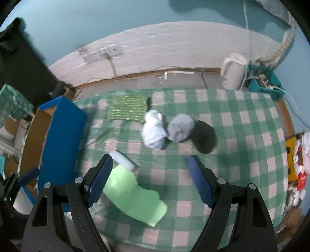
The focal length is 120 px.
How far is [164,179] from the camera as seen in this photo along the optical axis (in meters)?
0.239

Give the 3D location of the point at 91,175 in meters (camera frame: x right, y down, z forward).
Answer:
(-0.045, 0.038, 0.079)

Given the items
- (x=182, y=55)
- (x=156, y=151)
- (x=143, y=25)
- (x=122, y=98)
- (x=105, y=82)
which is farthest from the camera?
(x=105, y=82)

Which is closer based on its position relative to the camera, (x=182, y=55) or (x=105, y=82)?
(x=182, y=55)

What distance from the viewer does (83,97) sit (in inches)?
39.65

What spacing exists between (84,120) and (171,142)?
260mm

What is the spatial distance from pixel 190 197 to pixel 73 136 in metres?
0.327

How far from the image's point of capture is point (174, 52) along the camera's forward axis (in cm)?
70.5

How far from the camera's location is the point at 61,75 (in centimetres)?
90.6

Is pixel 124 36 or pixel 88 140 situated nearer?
pixel 88 140

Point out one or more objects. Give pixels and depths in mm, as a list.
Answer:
- open box (60,139): 234 mm
- crumpled white cloth (154,132): 239 mm
- small white block (124,162): 259 mm
- green cloth (136,198): 225 mm
- white kettle (233,72): 550 mm
- grey sock ball (180,128): 233 mm

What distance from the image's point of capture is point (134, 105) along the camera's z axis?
31.2 cm

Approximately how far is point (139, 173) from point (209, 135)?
172 millimetres

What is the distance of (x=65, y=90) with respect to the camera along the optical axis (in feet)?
3.171

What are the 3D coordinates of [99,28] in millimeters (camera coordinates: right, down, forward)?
(-336, -638, 541)

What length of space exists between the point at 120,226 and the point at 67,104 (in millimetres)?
324

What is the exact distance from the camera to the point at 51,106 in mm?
296

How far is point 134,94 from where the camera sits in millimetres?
331
